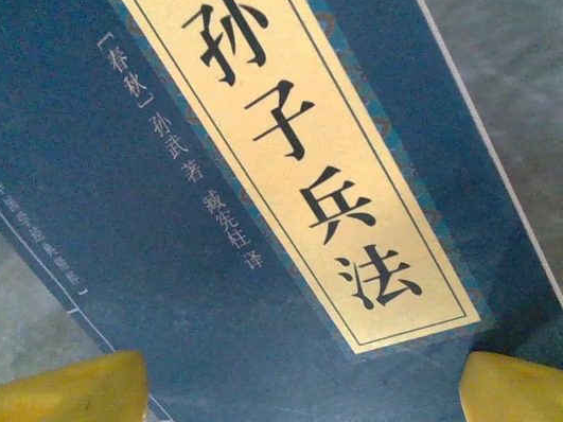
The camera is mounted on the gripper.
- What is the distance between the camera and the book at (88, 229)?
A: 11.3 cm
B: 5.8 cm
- A
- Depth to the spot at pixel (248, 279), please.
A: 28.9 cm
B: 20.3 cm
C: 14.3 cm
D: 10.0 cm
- D
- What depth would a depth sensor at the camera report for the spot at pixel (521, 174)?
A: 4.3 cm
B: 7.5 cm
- B
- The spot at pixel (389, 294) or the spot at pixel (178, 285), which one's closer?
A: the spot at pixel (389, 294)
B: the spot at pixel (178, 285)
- A
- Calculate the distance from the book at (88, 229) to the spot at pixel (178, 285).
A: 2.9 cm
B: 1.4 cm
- A
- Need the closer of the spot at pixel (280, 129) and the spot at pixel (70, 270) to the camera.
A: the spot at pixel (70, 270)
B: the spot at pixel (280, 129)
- B
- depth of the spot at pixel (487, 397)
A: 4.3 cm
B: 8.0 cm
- B
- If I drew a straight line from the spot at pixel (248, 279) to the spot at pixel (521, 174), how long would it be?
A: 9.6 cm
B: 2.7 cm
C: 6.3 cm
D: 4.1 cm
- C
